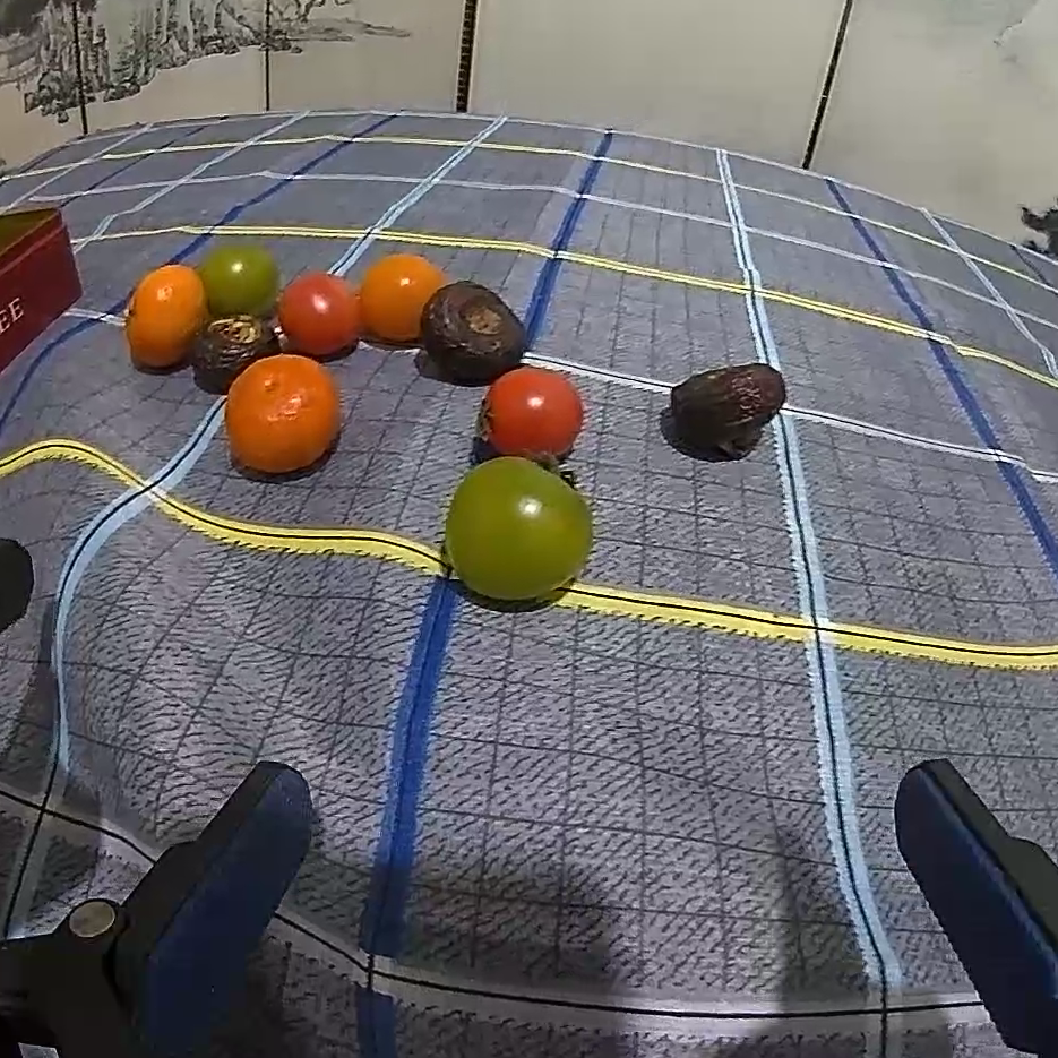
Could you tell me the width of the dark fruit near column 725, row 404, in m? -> 0.040 m
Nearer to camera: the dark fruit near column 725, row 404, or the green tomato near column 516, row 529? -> The green tomato
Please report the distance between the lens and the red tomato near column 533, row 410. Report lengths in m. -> 0.208 m
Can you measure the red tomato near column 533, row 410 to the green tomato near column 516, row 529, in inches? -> 2.2 in
